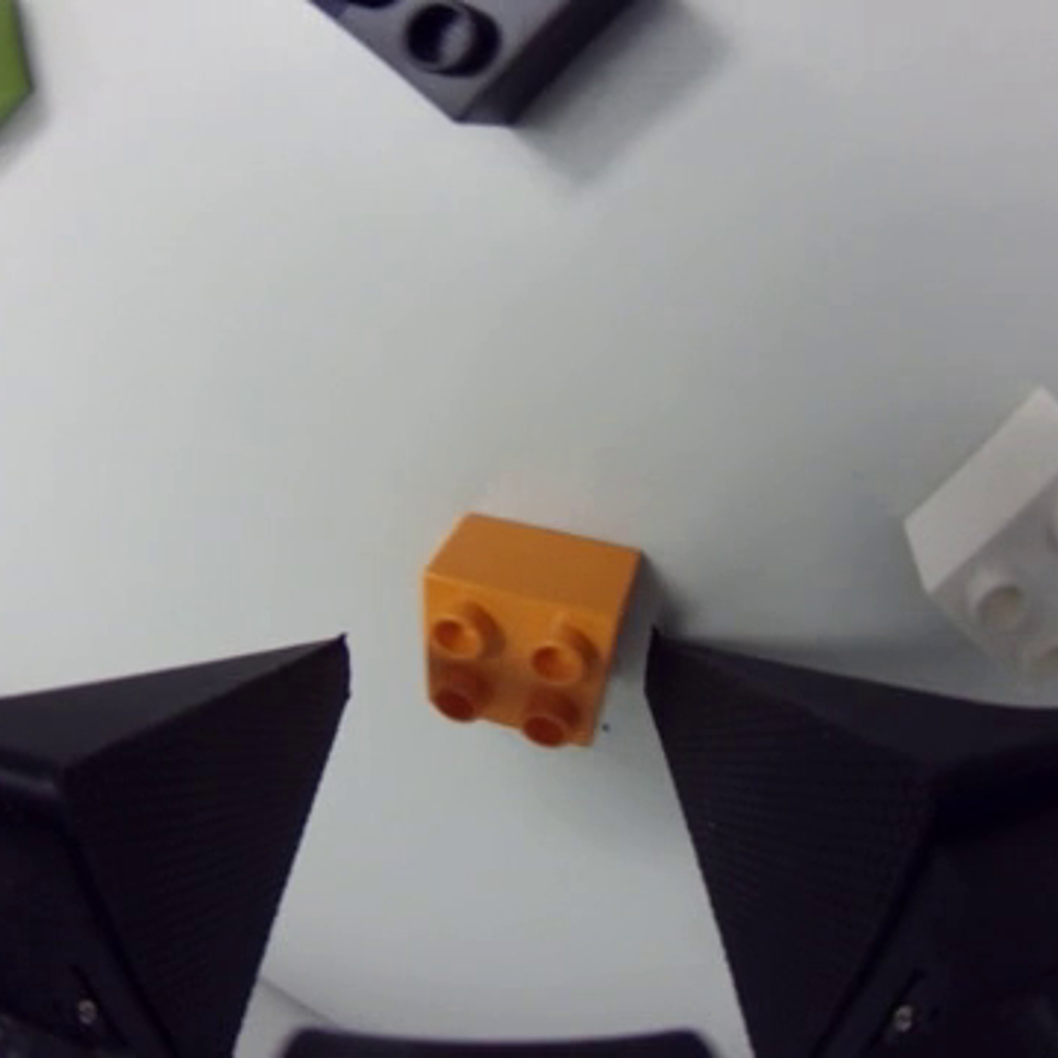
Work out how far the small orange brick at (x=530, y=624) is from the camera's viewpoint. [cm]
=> 9.9
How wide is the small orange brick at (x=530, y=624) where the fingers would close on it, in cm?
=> 3.1
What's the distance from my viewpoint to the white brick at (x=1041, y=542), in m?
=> 0.064
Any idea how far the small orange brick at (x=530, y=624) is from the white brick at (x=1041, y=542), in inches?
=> 3.0
